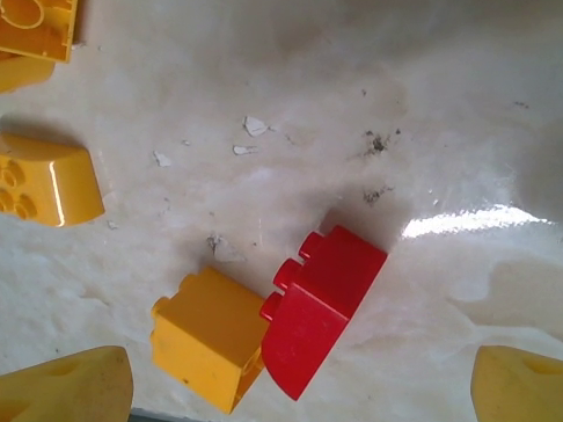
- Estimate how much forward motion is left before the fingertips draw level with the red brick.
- 3.0 cm.
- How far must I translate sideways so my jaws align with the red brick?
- Right: 0.5 cm.
